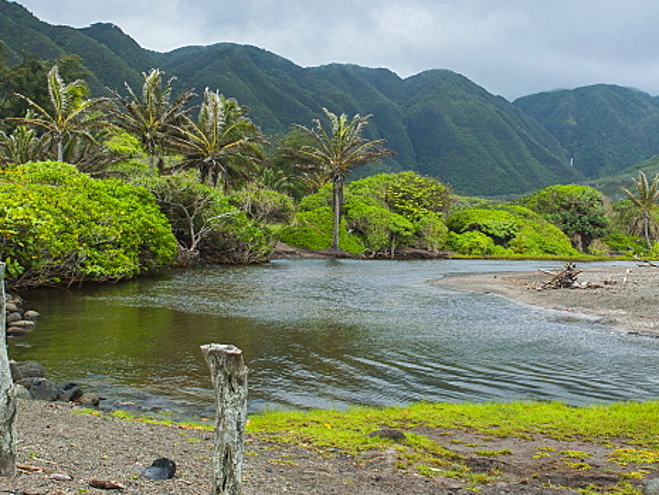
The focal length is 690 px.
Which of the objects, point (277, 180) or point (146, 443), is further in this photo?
point (277, 180)

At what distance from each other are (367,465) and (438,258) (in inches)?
2282

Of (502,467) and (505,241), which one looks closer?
(502,467)

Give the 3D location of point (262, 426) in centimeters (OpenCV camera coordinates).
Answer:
(-105, 280, 1116)

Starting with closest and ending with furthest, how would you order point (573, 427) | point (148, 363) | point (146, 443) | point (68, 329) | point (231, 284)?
1. point (146, 443)
2. point (573, 427)
3. point (148, 363)
4. point (68, 329)
5. point (231, 284)

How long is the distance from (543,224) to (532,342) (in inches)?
2163

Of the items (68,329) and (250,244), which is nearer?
(68,329)

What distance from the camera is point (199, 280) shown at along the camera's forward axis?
37061mm

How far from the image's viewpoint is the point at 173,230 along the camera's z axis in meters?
46.8

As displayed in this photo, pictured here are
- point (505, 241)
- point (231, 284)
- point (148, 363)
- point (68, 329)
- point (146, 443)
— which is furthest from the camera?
point (505, 241)

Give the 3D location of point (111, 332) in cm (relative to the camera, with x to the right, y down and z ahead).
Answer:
(-629, 241, 2026)

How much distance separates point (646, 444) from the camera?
10721 mm

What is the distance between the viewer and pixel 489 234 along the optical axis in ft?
227

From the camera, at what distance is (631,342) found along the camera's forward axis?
2066 cm

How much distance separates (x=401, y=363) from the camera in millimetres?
17443

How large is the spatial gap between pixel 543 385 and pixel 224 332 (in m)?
9.34

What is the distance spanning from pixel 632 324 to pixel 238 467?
21839mm

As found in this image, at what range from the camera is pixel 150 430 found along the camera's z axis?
10129 mm

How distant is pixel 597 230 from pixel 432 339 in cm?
6095

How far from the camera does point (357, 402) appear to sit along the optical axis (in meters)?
13.6

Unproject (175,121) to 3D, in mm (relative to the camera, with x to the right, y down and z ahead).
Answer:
(-12191, -10036, 54220)

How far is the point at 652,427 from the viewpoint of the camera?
11605mm

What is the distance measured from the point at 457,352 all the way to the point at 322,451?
32.5ft
